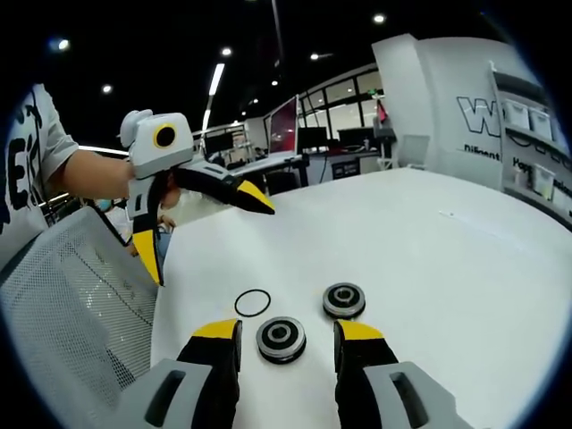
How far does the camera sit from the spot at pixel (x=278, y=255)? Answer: approx. 29 cm
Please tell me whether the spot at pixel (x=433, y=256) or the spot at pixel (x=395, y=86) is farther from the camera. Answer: the spot at pixel (x=395, y=86)
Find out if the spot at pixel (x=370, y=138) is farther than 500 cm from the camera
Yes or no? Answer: no
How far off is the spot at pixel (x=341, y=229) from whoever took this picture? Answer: approx. 34 cm
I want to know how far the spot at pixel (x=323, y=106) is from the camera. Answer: approx. 375 cm
